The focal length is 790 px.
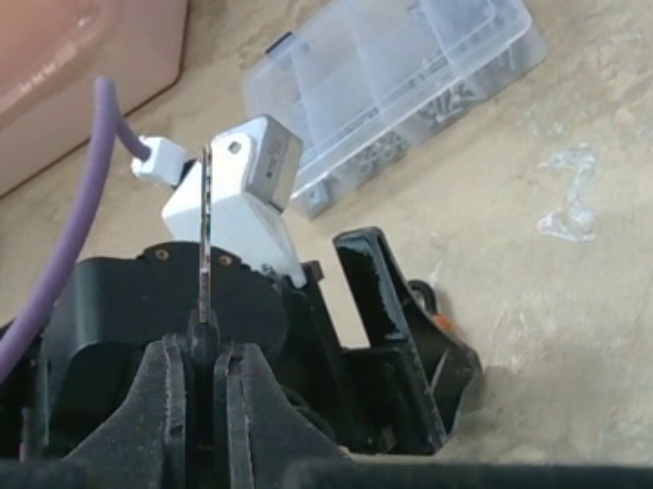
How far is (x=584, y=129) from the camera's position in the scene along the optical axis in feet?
1.476

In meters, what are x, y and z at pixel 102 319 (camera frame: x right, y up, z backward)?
(-0.066, -0.022, -0.227)

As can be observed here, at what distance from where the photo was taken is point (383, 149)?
51.6 cm

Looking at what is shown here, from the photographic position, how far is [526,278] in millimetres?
435

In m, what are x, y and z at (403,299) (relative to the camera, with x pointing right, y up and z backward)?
(0.032, -0.024, -0.358)

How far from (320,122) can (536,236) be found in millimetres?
169

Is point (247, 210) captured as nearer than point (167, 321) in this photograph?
No

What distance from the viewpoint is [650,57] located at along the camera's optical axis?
0.442 m

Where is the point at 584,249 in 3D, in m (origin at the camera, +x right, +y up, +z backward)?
(0.129, -0.002, -0.422)

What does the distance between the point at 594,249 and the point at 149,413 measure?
35.5 cm

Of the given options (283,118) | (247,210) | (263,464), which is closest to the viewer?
(263,464)

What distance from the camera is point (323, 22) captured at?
1.881 feet

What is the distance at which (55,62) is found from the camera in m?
0.694

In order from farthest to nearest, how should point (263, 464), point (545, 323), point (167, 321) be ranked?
point (545, 323) > point (167, 321) > point (263, 464)

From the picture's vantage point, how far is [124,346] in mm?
226

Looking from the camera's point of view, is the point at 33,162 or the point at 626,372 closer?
the point at 626,372

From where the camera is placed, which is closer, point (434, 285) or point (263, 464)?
point (263, 464)

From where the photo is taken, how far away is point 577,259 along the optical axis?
0.421m

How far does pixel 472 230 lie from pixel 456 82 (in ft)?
0.291

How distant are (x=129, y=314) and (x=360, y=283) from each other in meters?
0.138

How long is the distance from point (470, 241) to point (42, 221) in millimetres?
539

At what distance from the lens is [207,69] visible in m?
0.735

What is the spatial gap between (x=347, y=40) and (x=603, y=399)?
292 mm
